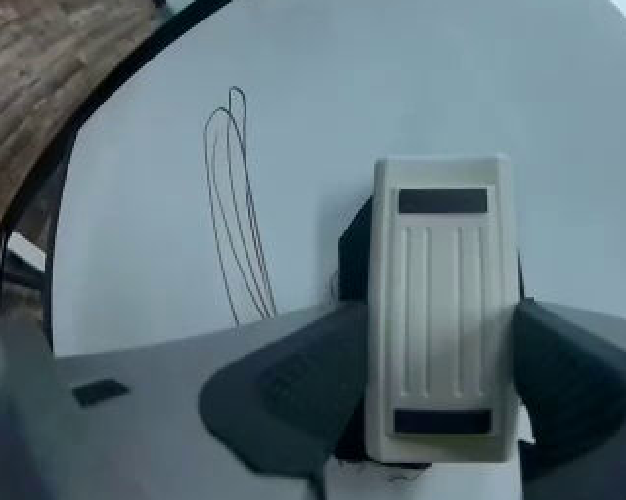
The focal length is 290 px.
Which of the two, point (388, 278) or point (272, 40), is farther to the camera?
point (272, 40)

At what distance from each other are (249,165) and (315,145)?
5.0 cm

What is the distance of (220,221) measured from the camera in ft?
0.645

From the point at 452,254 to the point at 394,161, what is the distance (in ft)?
0.142

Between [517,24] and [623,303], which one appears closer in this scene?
[623,303]

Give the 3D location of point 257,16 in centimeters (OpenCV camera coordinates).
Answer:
(-7.4, -21.9, 24.9)

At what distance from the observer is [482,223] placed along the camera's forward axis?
9.6 cm

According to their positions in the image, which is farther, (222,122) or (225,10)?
(225,10)

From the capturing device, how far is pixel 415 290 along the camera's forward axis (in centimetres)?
10.7

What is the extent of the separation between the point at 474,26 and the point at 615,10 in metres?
0.099

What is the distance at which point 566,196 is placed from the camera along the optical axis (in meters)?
0.092

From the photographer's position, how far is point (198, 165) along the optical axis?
0.223 meters

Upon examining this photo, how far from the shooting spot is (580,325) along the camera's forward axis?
2.61 inches

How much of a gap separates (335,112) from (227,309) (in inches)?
5.01

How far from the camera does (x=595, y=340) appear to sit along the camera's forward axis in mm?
57

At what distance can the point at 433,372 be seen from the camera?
10.6cm

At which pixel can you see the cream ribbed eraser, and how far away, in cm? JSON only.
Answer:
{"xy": [443, 307], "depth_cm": 10.4}

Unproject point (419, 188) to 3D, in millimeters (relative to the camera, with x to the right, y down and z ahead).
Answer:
(39, -22, 106)
